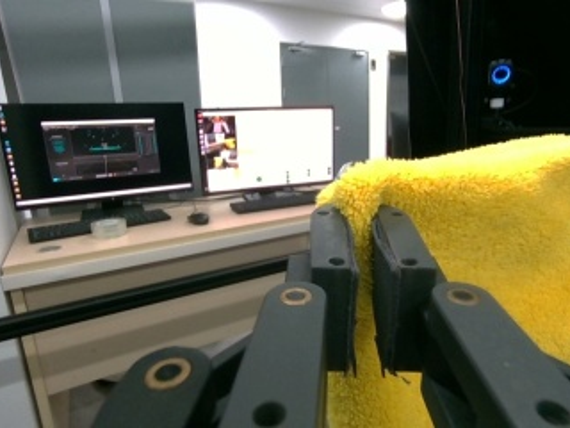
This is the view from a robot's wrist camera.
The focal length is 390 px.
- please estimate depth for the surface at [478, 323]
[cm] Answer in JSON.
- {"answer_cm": 6.2}
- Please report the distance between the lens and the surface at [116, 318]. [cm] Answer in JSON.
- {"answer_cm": 124.1}
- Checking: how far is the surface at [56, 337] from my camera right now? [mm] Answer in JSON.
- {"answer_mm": 1179}
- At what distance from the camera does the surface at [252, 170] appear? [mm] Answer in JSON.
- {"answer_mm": 1679}
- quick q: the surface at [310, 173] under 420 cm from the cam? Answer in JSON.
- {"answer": true}
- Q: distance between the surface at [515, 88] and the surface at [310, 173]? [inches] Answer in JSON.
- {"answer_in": 34.9}
